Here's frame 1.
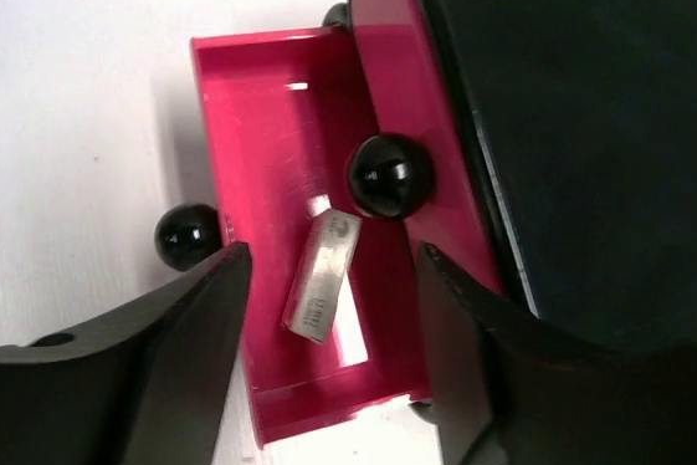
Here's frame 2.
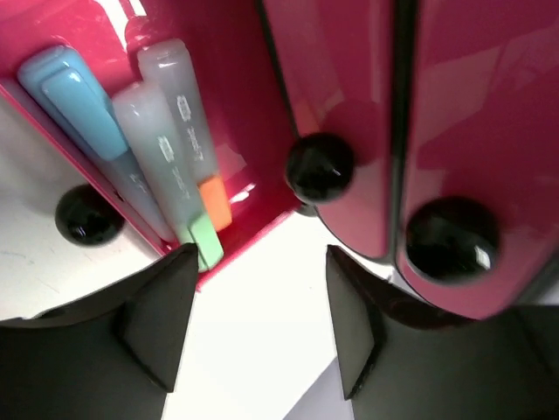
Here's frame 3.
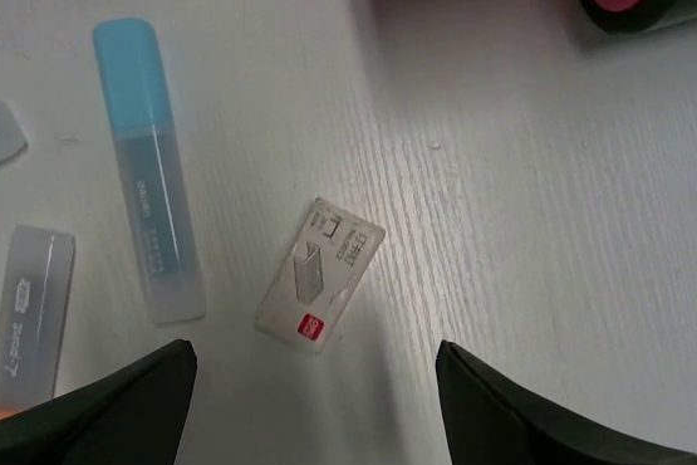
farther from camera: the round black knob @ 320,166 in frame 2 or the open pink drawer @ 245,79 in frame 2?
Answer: The open pink drawer
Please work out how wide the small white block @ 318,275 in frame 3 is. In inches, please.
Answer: 1.2 in
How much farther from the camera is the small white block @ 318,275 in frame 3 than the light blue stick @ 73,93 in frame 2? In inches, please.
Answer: 2.2 in
